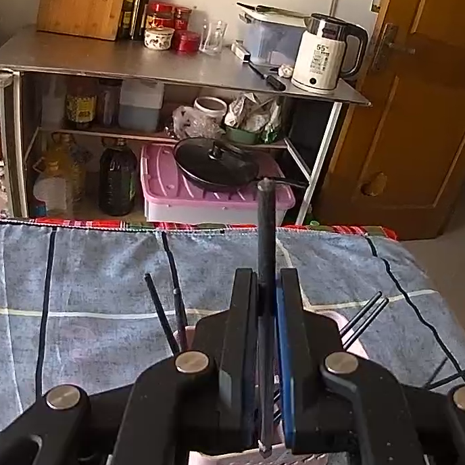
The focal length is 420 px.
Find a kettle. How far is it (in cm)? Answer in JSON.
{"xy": [320, 55], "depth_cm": 124.0}
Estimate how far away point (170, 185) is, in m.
1.39
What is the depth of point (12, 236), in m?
0.48
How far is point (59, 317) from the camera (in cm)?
40.6
